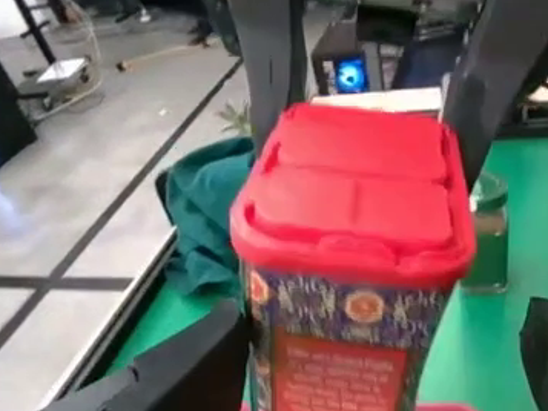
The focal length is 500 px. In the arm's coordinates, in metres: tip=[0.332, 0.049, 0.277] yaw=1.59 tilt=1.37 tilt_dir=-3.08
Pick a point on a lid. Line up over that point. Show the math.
Lid: pixel (456, 243)
Spot straight below the gripper: (383, 326)
Offset right in the image ≈ 0.016 m
Offset up in the image ≈ -0.003 m
Image right, in the arm's axes = (cos(yaw), sin(yaw)) = (cos(1.59), sin(1.59)) = (-0.019, 1.000)
Image up, in the arm's axes = (-sin(yaw), cos(yaw)) = (-1.000, -0.019)
Move = offset right × image right + offset up × image up = 0.016 × (-0.019, 1.000) + (-0.003) × (-1.000, -0.019) = (0.003, 0.016) m
Target = tip + move = (0.332, 0.049) + (0.003, 0.016) = (0.335, 0.065) m
Distance to move = √(0.003² + 0.016²) = 0.016 m
Lined up already (within 0.02 m)? 0.016 < 0.02, so yes
